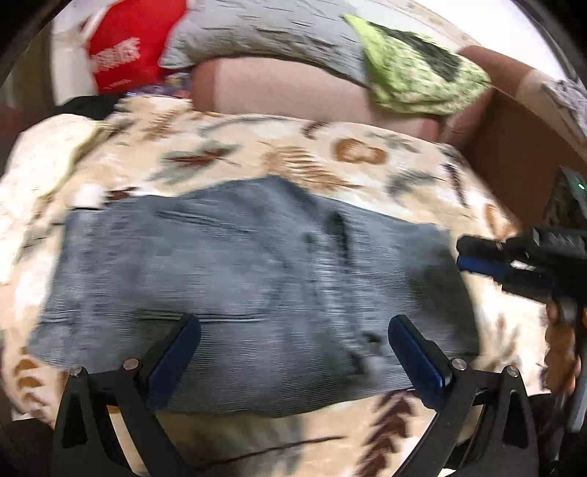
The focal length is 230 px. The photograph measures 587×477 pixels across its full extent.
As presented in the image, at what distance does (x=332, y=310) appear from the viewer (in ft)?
0.58

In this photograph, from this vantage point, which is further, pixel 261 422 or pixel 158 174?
pixel 158 174

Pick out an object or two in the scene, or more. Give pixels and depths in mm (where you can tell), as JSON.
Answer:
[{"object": "grey pillow", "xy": [264, 33]}, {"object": "leaf-patterned blanket", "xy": [228, 154], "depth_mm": 330}, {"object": "green cloth", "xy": [414, 76], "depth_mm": 390}, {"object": "pants", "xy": [256, 286], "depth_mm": 180}]

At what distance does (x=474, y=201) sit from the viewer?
390 mm

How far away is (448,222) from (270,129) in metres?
0.38

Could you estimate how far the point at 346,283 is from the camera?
196 millimetres

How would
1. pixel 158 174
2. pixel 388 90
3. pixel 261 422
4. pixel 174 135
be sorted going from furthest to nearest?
pixel 388 90 → pixel 174 135 → pixel 158 174 → pixel 261 422

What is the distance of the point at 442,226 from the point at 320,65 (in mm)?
518

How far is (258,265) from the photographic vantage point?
19.4 centimetres

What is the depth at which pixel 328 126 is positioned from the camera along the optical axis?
49.3 cm

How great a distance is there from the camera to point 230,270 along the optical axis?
18.3cm

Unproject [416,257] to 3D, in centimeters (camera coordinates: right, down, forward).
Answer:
(13.9, 0.7, 22.6)

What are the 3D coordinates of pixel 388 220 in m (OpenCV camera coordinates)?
(0.122, -0.040, 0.267)

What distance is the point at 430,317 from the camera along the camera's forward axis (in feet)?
0.60

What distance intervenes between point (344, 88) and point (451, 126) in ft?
1.36

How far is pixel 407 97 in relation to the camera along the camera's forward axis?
1.419 ft

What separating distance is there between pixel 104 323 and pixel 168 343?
100mm

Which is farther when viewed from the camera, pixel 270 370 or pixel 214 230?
pixel 214 230
